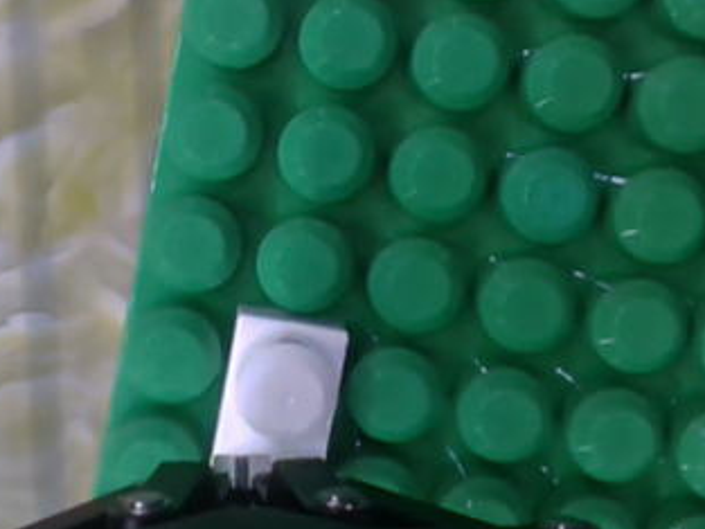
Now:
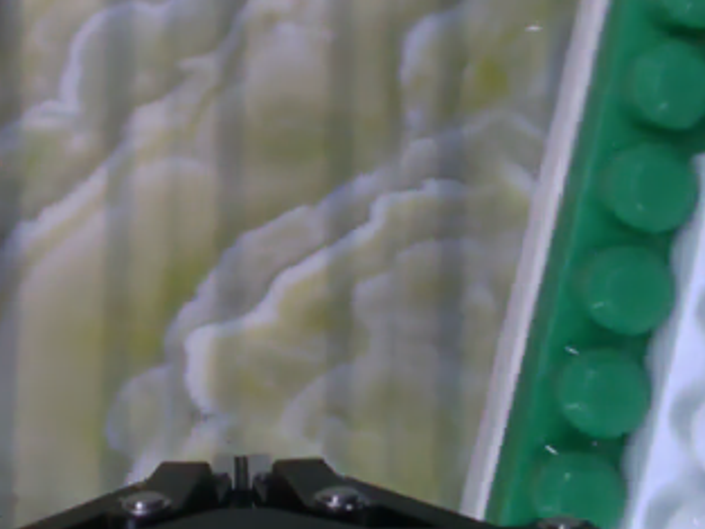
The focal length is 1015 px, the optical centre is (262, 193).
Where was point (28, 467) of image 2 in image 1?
out of view
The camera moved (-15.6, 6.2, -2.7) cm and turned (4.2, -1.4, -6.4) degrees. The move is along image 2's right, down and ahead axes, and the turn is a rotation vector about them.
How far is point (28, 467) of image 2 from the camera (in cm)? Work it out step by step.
Same point in image 1: out of view, so can't triangulate
Estimated depth ≈ 35.9 cm
